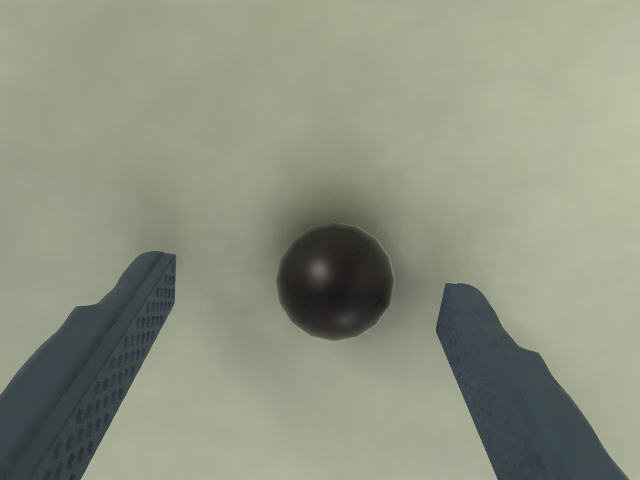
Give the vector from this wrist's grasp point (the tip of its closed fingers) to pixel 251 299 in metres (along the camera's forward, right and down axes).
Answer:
(0.018, -0.020, 0.004)

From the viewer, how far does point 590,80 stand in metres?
0.162

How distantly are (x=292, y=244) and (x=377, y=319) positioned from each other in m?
0.033

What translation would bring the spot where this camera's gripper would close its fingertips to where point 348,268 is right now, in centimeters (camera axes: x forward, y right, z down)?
(-1.9, 1.1, -0.8)

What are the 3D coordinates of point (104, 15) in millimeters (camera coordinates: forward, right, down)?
(154, -61, -63)

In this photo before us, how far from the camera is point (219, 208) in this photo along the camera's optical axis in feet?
0.571

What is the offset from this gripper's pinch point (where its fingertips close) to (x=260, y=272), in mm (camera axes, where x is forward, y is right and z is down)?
(14, -16, -5)

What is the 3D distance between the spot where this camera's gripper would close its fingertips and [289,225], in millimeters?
24

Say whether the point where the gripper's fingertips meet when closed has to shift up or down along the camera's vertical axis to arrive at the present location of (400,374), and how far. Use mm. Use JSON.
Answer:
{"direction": "down", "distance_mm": 32}

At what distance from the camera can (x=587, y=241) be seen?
7.06 inches

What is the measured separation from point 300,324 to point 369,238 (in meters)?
0.032

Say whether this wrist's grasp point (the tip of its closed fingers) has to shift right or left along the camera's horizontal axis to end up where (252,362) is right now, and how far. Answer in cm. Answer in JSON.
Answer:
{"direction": "left", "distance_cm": 2.1}

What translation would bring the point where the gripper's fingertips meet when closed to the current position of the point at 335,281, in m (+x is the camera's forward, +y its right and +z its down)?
(-0.020, 0.007, -0.005)

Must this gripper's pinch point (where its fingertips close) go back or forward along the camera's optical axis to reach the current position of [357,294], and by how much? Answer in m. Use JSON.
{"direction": "back", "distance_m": 0.019}

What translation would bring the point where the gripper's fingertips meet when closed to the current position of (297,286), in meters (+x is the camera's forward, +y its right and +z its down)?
(-0.016, -0.003, -0.003)

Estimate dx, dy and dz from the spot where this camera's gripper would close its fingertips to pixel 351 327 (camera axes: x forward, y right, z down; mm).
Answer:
(-15, 12, 8)

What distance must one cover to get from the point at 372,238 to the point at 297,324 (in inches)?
1.30

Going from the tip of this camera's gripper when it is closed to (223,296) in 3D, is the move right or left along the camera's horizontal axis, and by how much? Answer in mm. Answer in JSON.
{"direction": "left", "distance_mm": 29}

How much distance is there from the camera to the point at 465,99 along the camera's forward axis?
6.44 inches

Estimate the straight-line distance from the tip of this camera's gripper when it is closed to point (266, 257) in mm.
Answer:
22
